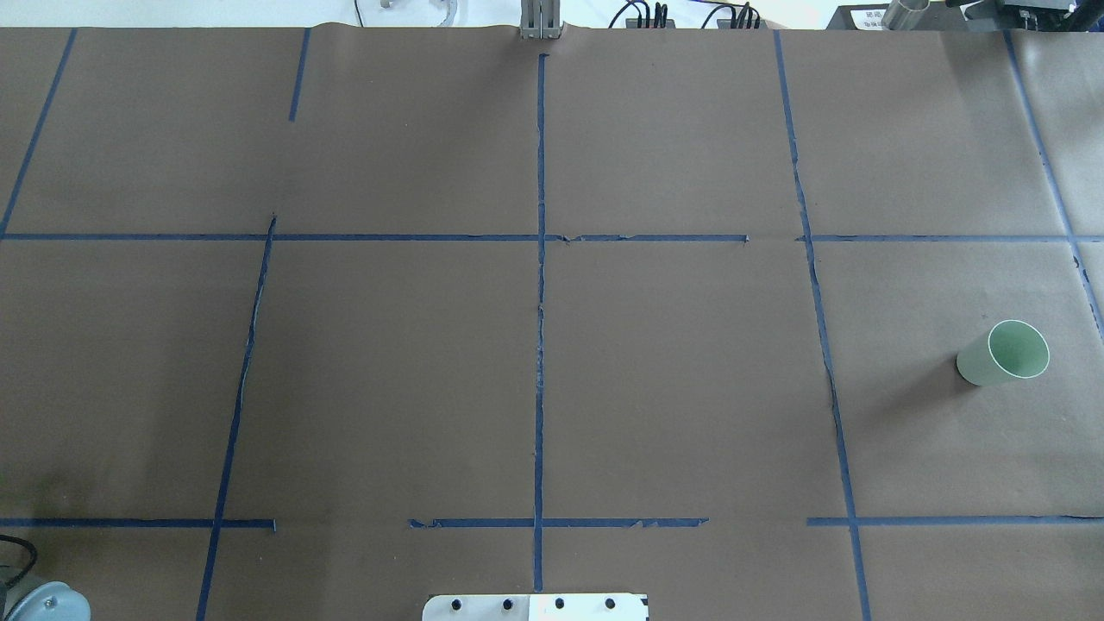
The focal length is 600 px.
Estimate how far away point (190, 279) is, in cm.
86.5
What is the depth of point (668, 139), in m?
0.963
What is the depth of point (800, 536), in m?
0.755
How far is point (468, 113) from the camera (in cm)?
97.4
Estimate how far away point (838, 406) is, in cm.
81.2
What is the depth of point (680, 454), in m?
0.787
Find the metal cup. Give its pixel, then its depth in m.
(901, 15), 1.076 m
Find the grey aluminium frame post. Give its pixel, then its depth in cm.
(539, 19), 99.4 cm
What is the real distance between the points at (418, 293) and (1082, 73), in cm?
116.3
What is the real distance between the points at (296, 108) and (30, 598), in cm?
72.7
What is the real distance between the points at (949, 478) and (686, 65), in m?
0.731
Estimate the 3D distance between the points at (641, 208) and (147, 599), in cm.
81.7
